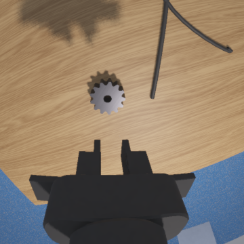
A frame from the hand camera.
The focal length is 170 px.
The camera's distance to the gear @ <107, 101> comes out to 0.259 m.
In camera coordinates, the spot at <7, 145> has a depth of 0.311 m.
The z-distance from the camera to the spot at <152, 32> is 0.226 m.
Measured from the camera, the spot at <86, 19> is 0.210 m away.
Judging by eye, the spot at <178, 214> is 0.079 m from the camera.
